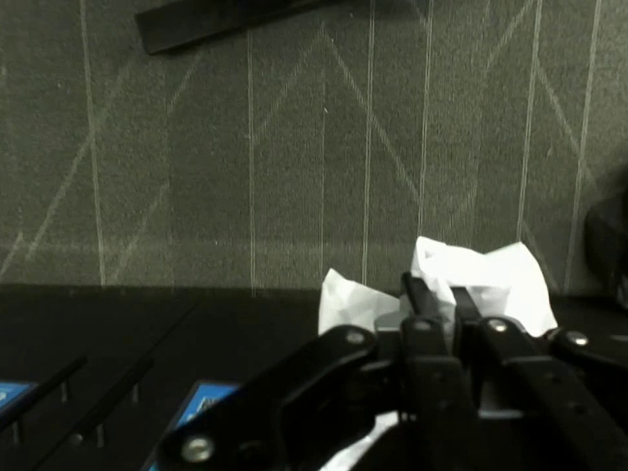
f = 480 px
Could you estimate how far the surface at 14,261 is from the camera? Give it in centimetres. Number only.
103.8

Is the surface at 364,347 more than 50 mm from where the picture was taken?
Yes.

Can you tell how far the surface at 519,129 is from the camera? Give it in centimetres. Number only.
92.3

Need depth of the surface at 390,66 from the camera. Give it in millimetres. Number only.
921

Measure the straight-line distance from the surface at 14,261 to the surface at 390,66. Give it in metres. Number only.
0.864

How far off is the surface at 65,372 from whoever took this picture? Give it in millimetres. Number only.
544

